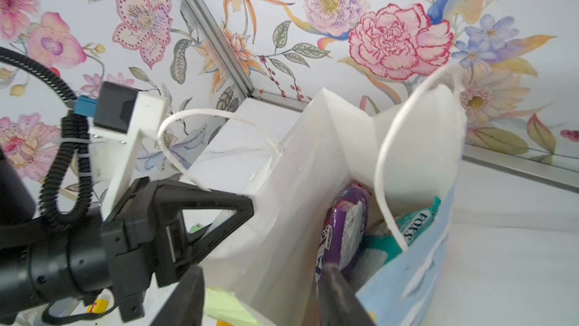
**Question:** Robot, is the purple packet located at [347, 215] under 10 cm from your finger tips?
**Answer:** No.

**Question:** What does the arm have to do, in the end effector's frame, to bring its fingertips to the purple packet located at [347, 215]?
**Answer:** 10.0 cm to the right; 13.3 cm down; 16.4 cm forward.

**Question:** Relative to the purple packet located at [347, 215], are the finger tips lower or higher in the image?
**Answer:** Lower.

